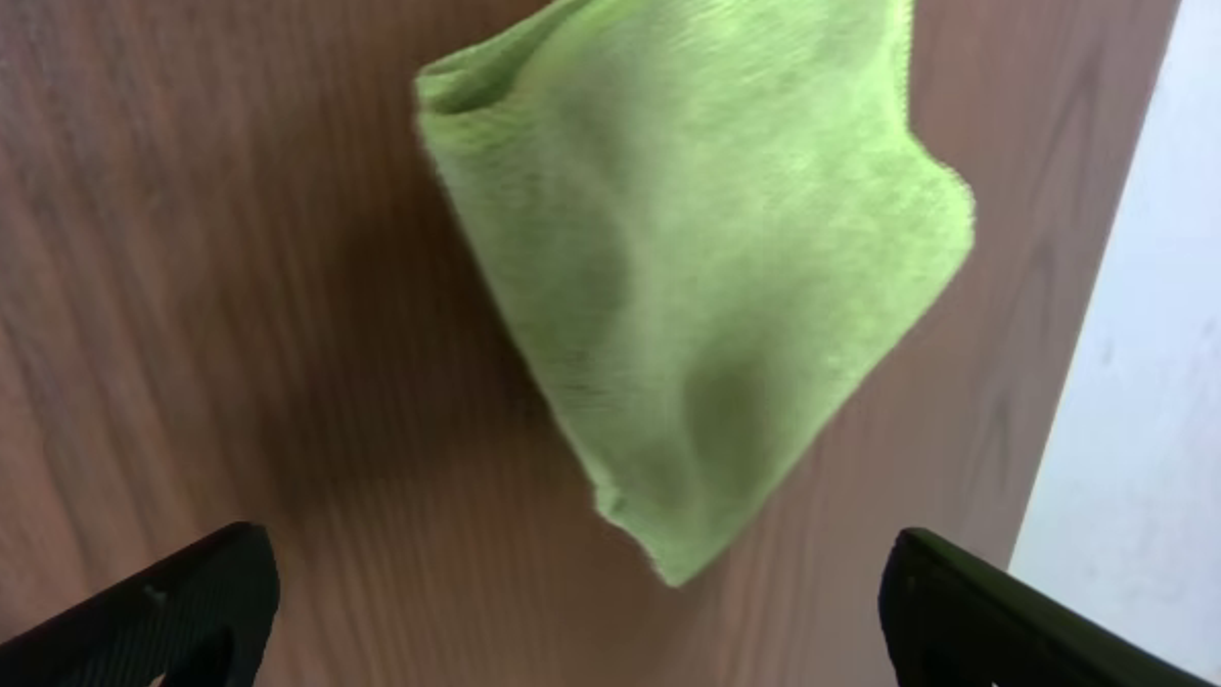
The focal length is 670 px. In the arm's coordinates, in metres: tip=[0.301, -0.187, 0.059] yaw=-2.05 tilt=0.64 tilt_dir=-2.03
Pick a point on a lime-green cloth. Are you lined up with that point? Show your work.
Lime-green cloth: pixel (714, 213)
Going straight down, the gripper lands at: (375, 364)
Error right in the image ≈ 0.087 m
Error up in the image ≈ 0.024 m
Image right, in the arm's axes = (cos(yaw), sin(yaw)) = (cos(-2.05), sin(-2.05)) = (-0.461, -0.887)
Image up, in the arm's axes = (-sin(yaw), cos(yaw)) = (0.887, -0.461)
Move = error right * image right + error up * image up = 0.087 * (-0.461, -0.887) + 0.024 * (0.887, -0.461) = (-0.019, -0.088) m
Goal = tip + move = (0.301, -0.187) + (-0.019, -0.088) = (0.282, -0.275) m
Distance to move = sqrt((-0.019)^2 + (-0.088)^2) = 0.090 m
Lined up (within 0.02 m)? 0.090 >= 0.02, so no
